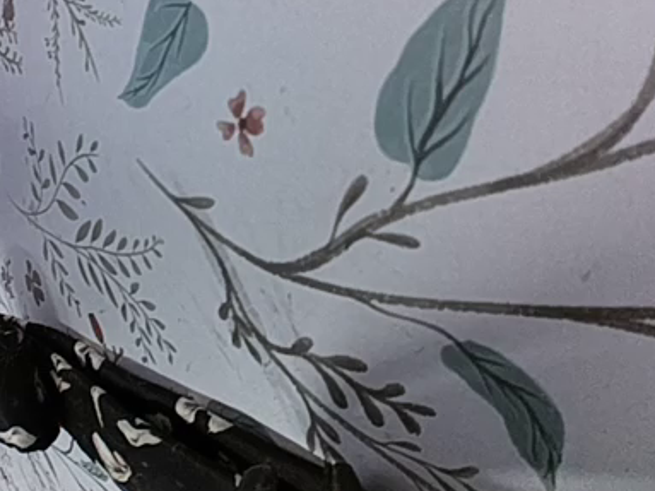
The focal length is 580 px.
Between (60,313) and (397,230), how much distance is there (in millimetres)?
139

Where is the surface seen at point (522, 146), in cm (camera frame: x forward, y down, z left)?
(6.5, -1.1, -2.3)

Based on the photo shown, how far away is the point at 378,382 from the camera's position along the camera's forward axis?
91 millimetres

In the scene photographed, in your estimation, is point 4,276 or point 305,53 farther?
point 4,276

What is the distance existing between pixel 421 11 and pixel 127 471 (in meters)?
0.13

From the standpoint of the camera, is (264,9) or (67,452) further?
(67,452)

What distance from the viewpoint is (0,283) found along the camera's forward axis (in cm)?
22.1

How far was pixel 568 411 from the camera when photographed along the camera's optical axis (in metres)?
0.07

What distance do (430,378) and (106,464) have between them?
0.372 feet

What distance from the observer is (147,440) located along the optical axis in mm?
130

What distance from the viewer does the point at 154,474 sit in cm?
13.1

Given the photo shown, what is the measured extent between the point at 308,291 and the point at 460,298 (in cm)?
2.8

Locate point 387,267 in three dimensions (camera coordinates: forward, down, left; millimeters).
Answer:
(84, 3, -9)

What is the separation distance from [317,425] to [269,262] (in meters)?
0.03

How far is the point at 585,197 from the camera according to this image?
62 millimetres

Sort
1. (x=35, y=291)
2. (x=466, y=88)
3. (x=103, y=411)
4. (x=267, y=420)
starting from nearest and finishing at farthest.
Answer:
(x=466, y=88) → (x=267, y=420) → (x=103, y=411) → (x=35, y=291)

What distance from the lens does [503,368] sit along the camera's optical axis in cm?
7.5

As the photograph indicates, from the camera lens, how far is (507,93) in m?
0.07

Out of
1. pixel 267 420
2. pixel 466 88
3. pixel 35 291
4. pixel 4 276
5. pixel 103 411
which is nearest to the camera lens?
pixel 466 88

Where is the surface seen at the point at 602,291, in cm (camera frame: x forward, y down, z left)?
(6.3, 0.6, -3.2)

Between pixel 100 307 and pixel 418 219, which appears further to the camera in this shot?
pixel 100 307

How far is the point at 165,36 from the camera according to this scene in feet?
0.34
